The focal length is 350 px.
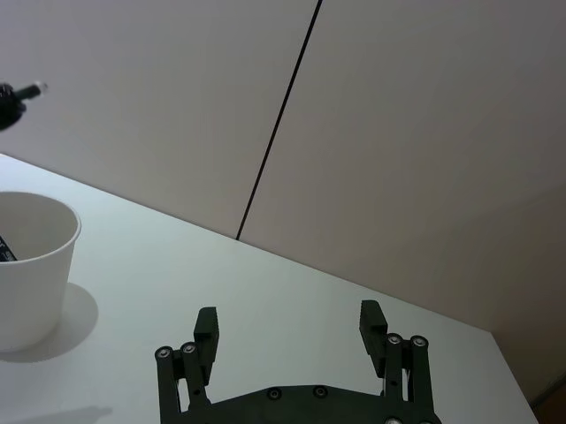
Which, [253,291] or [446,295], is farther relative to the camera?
[446,295]

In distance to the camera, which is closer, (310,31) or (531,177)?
(310,31)

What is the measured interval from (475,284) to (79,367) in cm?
51.7

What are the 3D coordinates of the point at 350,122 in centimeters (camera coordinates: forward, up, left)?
(42.8, 11.1, -8.6)

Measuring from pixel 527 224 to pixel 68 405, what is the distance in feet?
1.804

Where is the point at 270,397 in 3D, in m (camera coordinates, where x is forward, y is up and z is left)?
(0.101, -0.054, 0.003)

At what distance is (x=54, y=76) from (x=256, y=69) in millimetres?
263

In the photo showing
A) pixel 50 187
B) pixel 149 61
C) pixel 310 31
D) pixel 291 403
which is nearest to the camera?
pixel 291 403

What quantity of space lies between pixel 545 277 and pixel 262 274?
0.406 metres

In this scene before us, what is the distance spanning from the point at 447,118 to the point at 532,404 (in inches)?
21.70

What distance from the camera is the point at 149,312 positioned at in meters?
0.375

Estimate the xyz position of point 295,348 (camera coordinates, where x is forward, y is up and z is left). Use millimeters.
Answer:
(406, -159, -18)

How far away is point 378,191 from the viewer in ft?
1.531

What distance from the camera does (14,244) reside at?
0.980ft

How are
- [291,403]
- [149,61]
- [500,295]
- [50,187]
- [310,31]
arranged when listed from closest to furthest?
1. [291,403]
2. [310,31]
3. [149,61]
4. [50,187]
5. [500,295]

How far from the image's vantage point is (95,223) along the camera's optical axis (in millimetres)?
459

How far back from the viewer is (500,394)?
0.458 metres

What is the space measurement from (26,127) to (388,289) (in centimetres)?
57.9

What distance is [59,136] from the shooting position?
0.484 m

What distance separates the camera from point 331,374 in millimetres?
393

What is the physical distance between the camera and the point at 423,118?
0.414 metres

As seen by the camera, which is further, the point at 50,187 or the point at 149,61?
the point at 50,187

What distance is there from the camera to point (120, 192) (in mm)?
518
